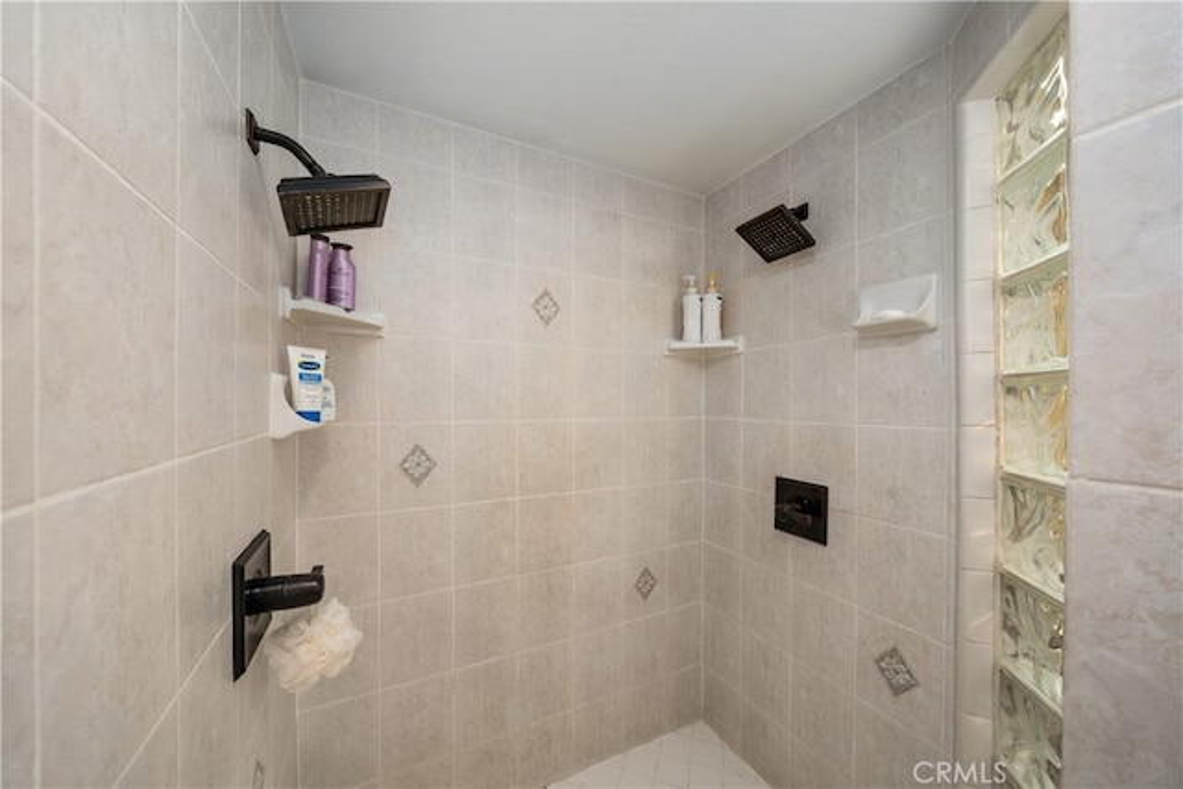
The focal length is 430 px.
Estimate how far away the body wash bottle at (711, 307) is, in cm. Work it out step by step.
Edges: (712, 272), (712, 343)
Actual span ≈ 27.2 cm
Span in pixels = 343 - 272 = 71 px
Depth = focal length × actual span / span in pixels = 430 × 27.2 / 71 = 164.7 cm
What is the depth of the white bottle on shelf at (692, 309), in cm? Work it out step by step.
Edges: (691, 274), (691, 343)
Actual span ≈ 26.7 cm
Span in pixels = 343 - 274 = 69 px
Depth = focal length × actual span / span in pixels = 430 × 26.7 / 69 = 166.4 cm
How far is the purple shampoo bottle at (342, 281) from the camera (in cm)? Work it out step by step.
Edges: (343, 243), (341, 309)
Actual span ≈ 16.6 cm
Span in pixels = √((343 - 341)² + (309 - 243)²) = 66 px
Depth = focal length × actual span / span in pixels = 430 × 16.6 / 66 = 108.2 cm
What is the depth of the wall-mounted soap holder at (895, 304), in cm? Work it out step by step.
Edges: (858, 310), (938, 302)
Actual span ≈ 21.1 cm
Span in pixels = √((938 - 858)² + (310 - 302)²) = 80 px
Depth = focal length × actual span / span in pixels = 430 × 21.1 / 80 = 113.4 cm
